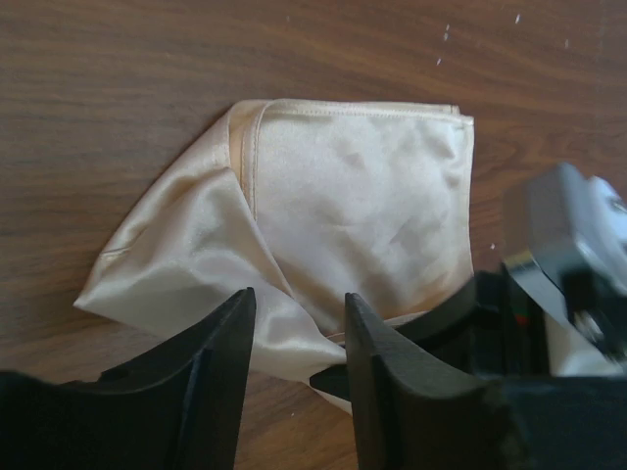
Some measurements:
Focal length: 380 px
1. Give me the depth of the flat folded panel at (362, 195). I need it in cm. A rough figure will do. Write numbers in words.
Twenty-five centimetres.
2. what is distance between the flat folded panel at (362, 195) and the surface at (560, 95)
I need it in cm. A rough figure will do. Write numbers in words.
Twenty-seven centimetres.
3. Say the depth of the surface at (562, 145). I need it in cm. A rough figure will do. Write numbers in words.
Thirty-nine centimetres.
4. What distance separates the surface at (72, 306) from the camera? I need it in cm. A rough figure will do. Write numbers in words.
Seventeen centimetres.
